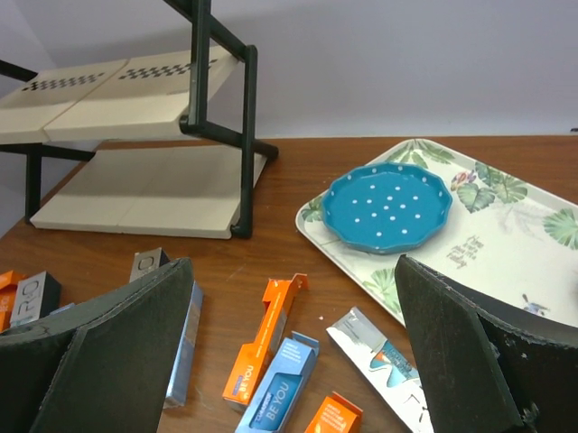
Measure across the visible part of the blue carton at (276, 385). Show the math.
True size ≈ 4.4 cm
Opposite edges: (263, 379), (298, 397)
Size in pixels = √((298 - 263)² + (397 - 379)²) = 39 px
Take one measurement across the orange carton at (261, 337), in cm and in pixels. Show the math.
True size ≈ 16.0 cm
Opposite edges: (229, 403), (290, 281)
Size in pixels = √((290 - 229)² + (403 - 281)²) = 136 px
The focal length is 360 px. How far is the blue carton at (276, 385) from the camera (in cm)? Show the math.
Depth = focal length · true size / size in pixels = 360 · 4.4 / 39 = 40.6 cm
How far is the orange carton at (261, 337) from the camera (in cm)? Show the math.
Depth = focal length · true size / size in pixels = 360 · 16.0 / 136 = 42.4 cm
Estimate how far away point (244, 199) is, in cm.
58.4
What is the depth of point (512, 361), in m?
0.07
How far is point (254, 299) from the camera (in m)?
0.51
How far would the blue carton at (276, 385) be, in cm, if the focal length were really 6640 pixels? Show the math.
Depth = focal length · true size / size in pixels = 6640 · 4.4 / 39 = 749.1 cm
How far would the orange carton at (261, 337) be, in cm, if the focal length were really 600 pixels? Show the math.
Depth = focal length · true size / size in pixels = 600 · 16.0 / 136 = 70.6 cm
